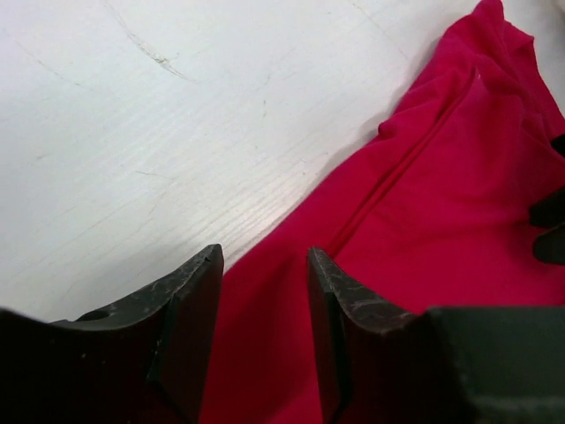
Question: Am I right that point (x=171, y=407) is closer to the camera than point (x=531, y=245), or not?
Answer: yep

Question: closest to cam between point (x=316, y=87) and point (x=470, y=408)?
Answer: point (x=470, y=408)

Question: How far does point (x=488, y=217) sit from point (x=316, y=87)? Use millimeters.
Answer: 125 mm

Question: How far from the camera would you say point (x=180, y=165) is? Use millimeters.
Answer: 164 mm

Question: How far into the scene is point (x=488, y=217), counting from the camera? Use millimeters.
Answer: 200 mm

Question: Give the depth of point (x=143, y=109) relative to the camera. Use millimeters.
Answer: 165 mm

